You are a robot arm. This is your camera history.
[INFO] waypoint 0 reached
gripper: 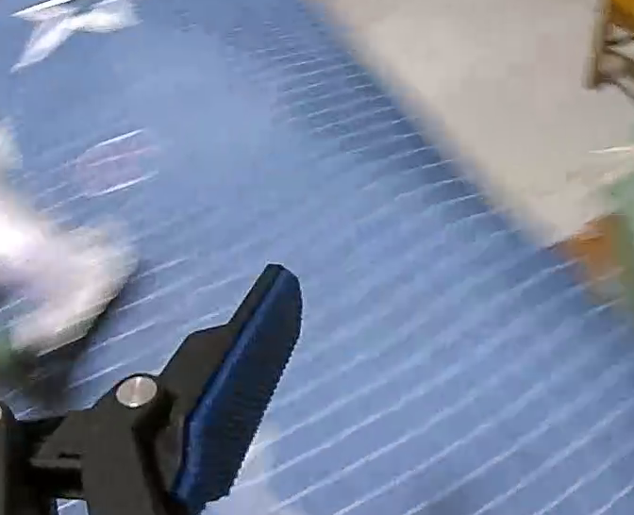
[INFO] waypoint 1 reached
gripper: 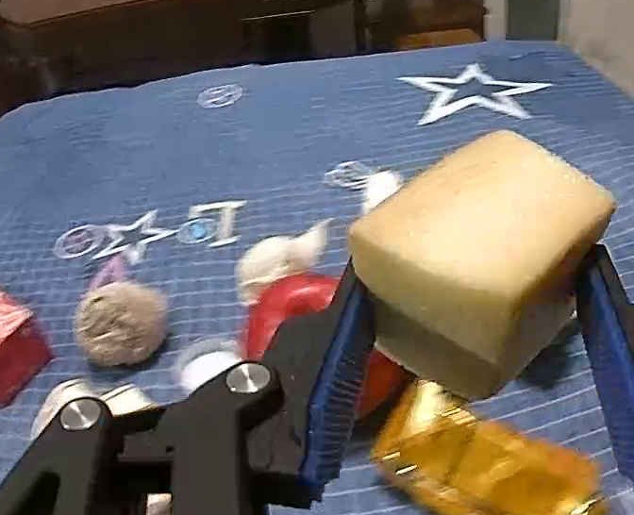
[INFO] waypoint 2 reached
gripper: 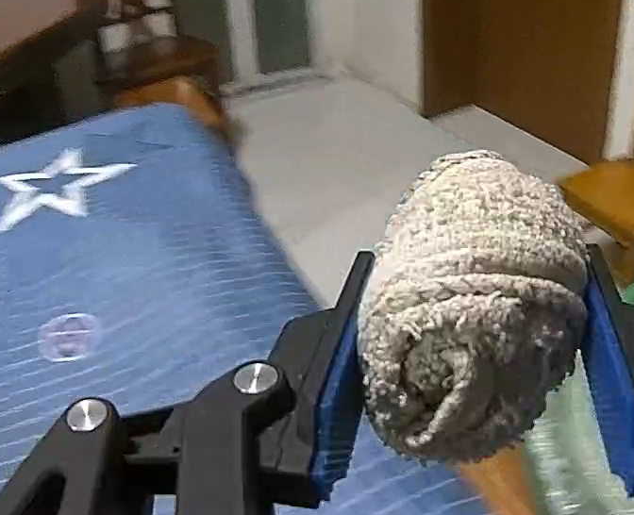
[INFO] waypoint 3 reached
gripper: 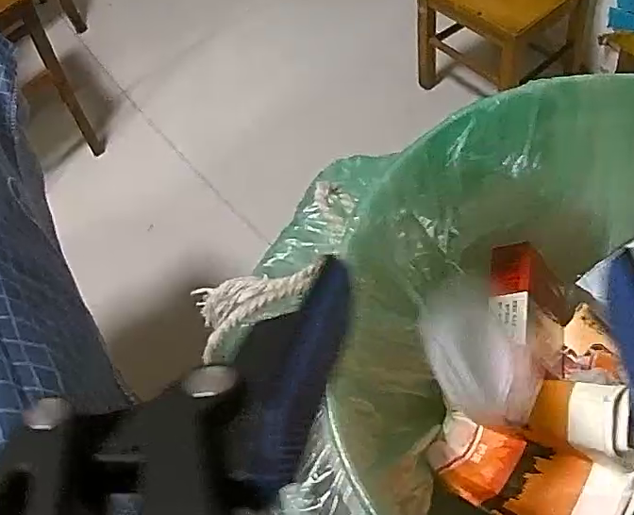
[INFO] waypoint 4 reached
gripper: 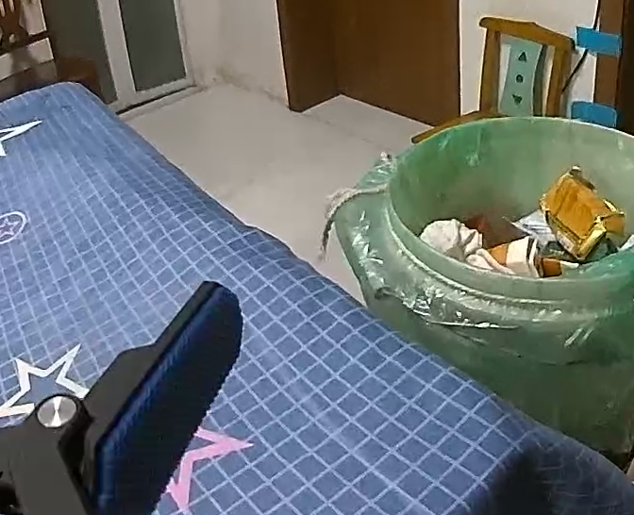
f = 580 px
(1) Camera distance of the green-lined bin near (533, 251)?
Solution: It's about 430 mm away.
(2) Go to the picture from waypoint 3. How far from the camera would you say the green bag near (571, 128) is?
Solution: 246 mm or so.
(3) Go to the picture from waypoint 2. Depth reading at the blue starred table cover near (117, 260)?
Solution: 427 mm or so.
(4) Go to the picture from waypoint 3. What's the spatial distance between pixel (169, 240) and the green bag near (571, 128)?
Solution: Estimated: 1020 mm.
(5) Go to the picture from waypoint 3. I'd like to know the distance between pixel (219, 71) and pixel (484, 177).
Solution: I'd say 1315 mm.
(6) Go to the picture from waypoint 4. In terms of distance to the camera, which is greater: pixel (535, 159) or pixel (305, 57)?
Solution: Pixel (305, 57).
